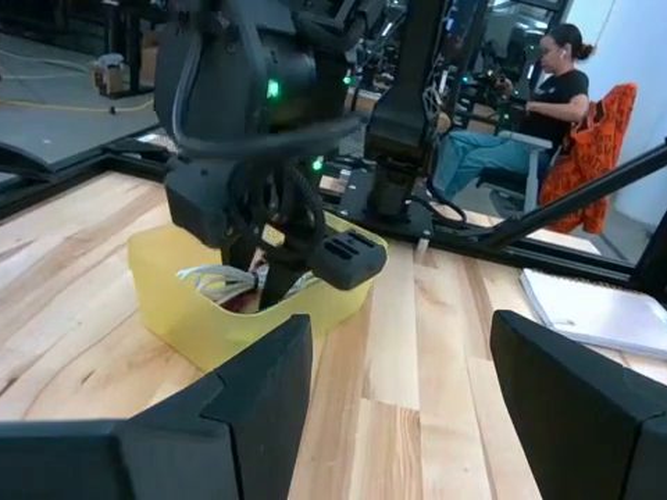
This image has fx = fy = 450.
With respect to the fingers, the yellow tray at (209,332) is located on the left.
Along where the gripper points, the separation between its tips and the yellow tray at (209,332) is 15.7 cm.
